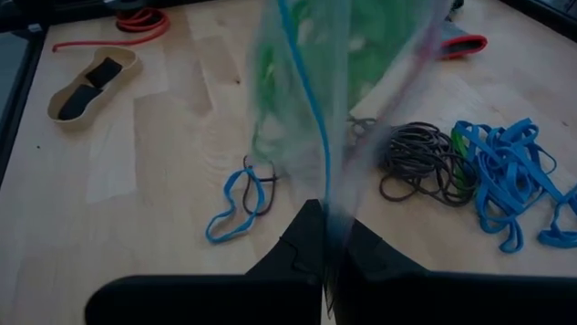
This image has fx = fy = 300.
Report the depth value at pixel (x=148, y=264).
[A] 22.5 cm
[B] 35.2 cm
[A]

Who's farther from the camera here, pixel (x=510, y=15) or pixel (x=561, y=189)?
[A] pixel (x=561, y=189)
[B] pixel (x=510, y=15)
[B]

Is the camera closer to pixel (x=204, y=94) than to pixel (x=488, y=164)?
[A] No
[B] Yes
[A]

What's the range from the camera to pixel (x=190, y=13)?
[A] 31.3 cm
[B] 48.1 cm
[B]

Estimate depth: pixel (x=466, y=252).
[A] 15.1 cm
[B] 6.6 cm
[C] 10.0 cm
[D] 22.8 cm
[D]

